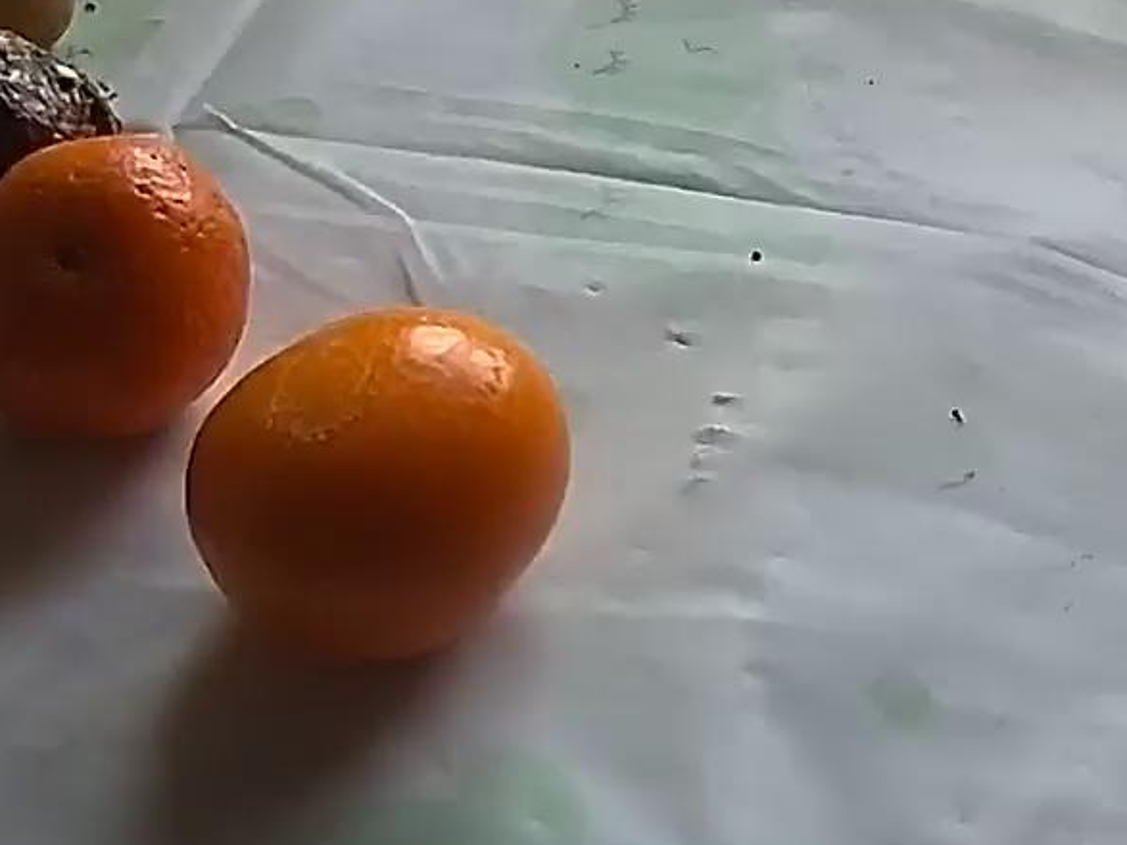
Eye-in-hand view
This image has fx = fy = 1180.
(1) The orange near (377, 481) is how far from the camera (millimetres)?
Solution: ~113 mm
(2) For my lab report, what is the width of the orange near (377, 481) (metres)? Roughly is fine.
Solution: ~0.03 m
